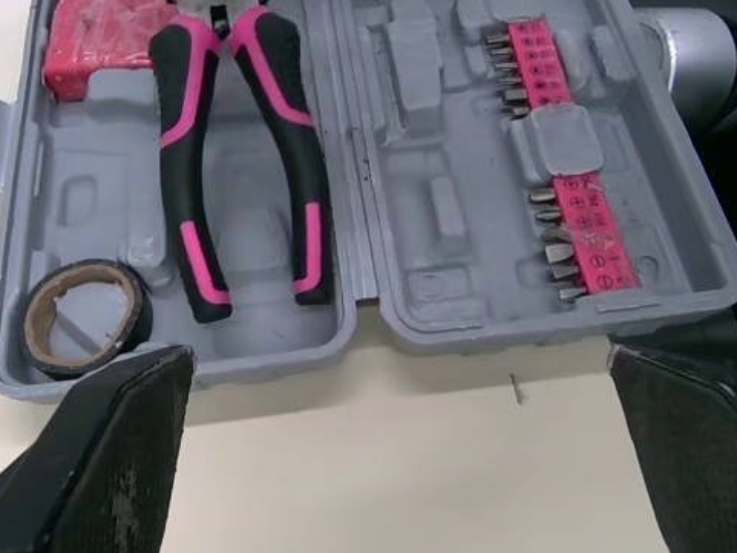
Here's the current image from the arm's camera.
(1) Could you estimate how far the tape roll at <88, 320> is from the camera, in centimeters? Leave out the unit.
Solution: 20.5
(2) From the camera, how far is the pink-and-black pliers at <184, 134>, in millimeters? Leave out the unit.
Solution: 190
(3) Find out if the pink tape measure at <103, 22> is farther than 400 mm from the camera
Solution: no
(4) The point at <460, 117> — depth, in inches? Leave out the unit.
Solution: 9.6
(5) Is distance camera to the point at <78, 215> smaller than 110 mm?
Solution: no
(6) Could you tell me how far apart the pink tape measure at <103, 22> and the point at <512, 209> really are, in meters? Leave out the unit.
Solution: 0.186
